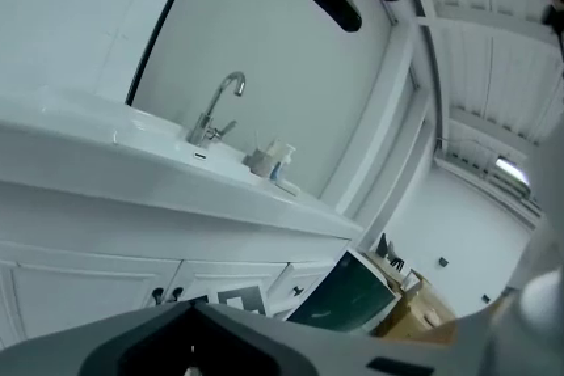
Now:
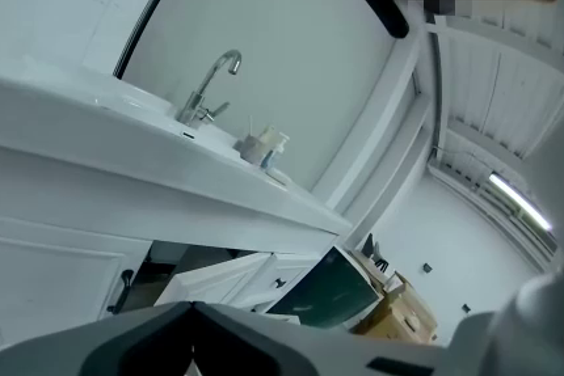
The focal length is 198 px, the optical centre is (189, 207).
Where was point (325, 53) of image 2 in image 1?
[323, 60]
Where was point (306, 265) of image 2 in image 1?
[321, 271]
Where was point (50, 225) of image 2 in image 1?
[89, 253]
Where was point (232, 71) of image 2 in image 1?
[238, 93]
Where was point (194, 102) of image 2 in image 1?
[203, 123]
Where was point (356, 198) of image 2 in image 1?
[366, 199]
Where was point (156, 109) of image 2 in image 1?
[168, 133]
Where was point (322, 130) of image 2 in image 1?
[326, 136]
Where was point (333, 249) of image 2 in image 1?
[347, 253]
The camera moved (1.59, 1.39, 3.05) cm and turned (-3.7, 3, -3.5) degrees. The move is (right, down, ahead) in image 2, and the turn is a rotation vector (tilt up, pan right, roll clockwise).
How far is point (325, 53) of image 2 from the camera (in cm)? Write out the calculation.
Same point in image 1: (323, 60)
Lens distortion: too large to triangulate
Depth by eye ≈ 80.5 cm
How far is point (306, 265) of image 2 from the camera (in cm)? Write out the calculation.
Same point in image 1: (321, 271)
Lens distortion: too large to triangulate
Depth by eye ≈ 55.4 cm
